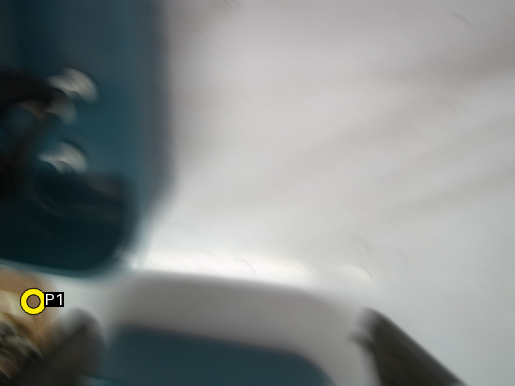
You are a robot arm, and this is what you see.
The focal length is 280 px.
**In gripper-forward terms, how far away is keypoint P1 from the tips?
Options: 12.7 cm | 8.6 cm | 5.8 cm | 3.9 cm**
12.7 cm

